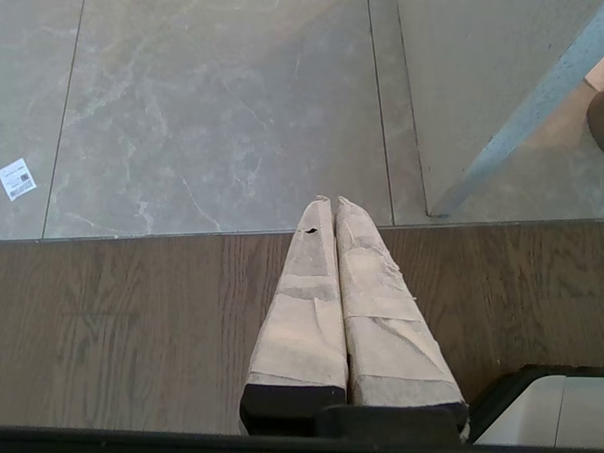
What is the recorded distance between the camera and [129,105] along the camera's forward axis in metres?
0.80

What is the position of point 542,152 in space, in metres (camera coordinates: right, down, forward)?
(0.445, -0.137, 0.767)

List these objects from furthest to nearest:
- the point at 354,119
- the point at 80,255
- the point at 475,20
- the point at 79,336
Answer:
the point at 354,119
the point at 80,255
the point at 79,336
the point at 475,20

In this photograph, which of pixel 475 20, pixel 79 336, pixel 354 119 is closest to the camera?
pixel 475 20

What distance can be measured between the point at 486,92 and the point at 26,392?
79.1cm

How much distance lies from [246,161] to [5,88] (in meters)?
0.53

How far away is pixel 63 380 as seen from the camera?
635mm

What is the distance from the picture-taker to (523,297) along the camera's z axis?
26.94 inches

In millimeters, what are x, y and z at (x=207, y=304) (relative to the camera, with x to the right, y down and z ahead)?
(-159, 130, 676)

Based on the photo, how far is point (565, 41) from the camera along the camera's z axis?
1.115ft

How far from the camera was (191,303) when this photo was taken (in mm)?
676

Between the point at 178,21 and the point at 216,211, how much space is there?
0.45 meters

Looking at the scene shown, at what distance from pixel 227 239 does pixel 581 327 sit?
60.5cm

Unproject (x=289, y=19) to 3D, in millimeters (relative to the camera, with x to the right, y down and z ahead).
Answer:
(-27, -440, 875)

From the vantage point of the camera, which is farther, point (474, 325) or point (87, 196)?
point (87, 196)

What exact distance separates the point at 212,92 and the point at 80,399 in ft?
1.96

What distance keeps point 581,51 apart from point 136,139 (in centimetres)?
70.0

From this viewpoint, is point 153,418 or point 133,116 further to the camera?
point 133,116

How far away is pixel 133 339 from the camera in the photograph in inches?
25.82

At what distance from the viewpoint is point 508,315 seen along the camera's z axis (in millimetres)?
674

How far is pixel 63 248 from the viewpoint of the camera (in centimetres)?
70.5

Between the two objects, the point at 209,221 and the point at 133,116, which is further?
the point at 133,116

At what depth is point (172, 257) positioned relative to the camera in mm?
700
